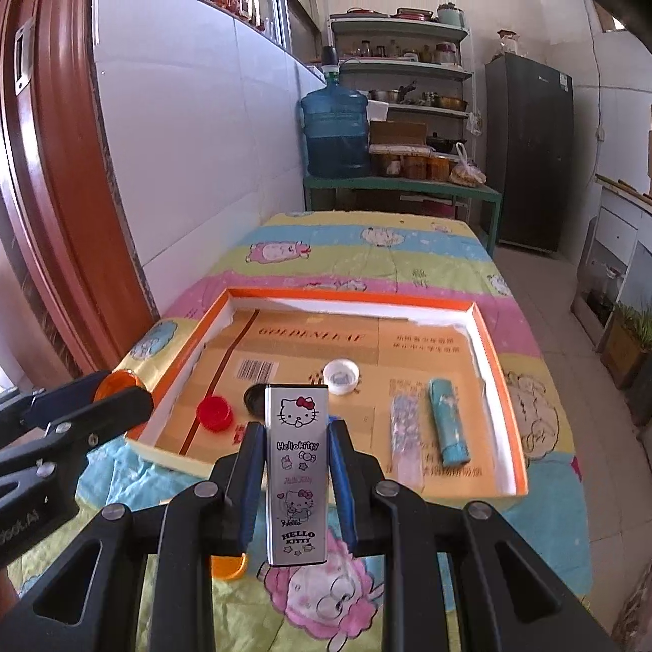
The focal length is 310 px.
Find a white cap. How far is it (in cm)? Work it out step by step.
Pixel: (341, 375)
Edges: (341, 358), (341, 395)
Span in pixels = 395 - 358 = 37 px
Actual span ≈ 3.4 cm
Distance from the camera = focal length * actual span / span in pixels = 310 * 3.4 / 37 = 28.5 cm
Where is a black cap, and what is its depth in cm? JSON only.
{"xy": [254, 397], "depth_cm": 25.7}
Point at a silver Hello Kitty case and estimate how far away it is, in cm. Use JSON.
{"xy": [296, 467], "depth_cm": 11.0}
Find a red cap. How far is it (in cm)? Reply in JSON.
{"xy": [214, 413], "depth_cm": 24.9}
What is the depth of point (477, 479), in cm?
19.0
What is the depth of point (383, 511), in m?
0.07
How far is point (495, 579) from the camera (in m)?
0.04
